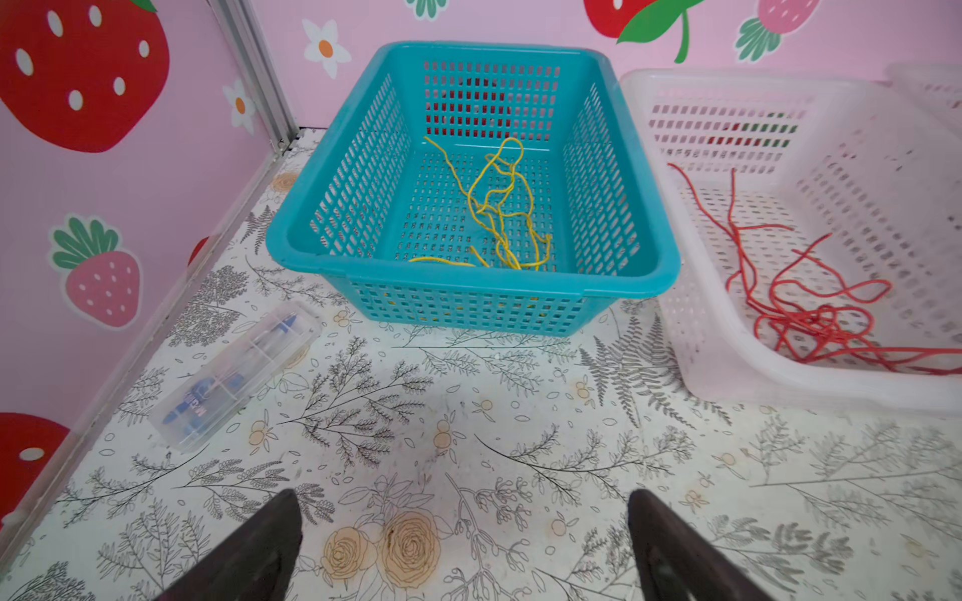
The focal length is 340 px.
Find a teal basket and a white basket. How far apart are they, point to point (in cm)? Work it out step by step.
Teal basket: at (376, 205), depth: about 34.7 cm
White basket: at (853, 166), depth: about 34.4 cm
Offset across the image: about 49.1 cm
Depth offset = 34.7 - 34.4 = 0.3 cm
Distance = sqrt(offset across the image^2 + depth offset^2) = sqrt(49.1^2 + 0.3^2) = 49.1 cm
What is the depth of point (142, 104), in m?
0.332
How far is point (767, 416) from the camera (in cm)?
26.0
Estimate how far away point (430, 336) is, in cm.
29.9
